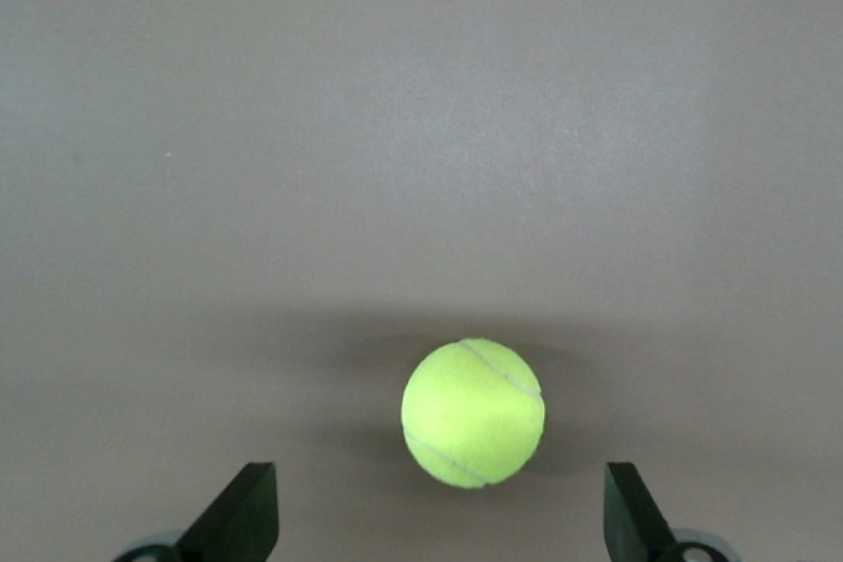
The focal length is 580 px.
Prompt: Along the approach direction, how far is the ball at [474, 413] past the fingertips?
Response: around 3.3 in

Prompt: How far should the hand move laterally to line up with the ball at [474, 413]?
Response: 0.3 in right

